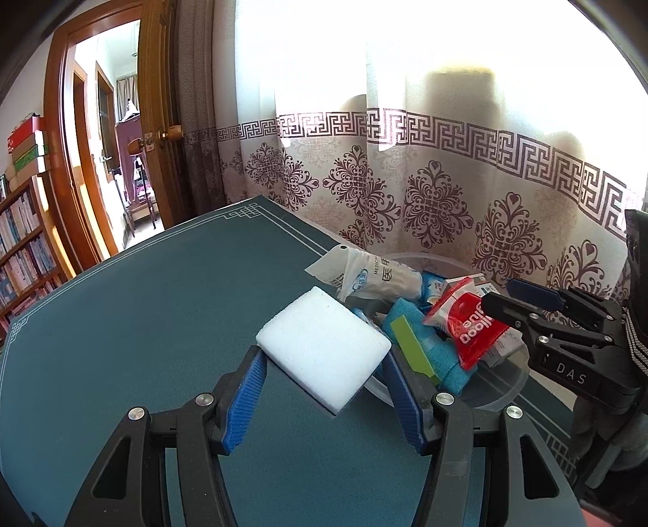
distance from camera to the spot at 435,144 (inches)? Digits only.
11.6
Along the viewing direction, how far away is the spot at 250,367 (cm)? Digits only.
9.8
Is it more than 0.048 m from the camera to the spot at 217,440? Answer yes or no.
Yes
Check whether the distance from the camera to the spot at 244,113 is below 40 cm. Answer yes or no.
No
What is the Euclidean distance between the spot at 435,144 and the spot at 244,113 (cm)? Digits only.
53.6
